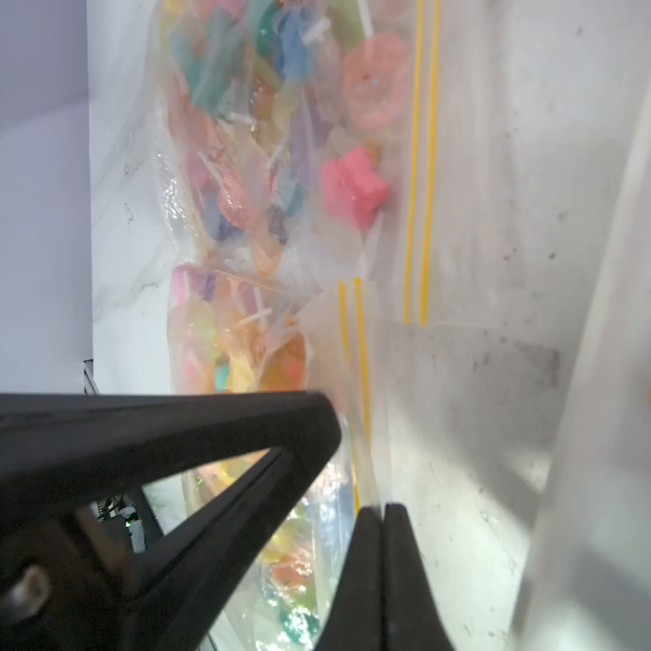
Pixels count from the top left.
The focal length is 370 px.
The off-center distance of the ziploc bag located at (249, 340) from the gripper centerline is 6 centimetres to the left.
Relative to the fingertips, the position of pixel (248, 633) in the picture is lower.
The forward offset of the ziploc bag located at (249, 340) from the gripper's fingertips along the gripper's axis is 8 centimetres.
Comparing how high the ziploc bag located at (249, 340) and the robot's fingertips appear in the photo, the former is higher.
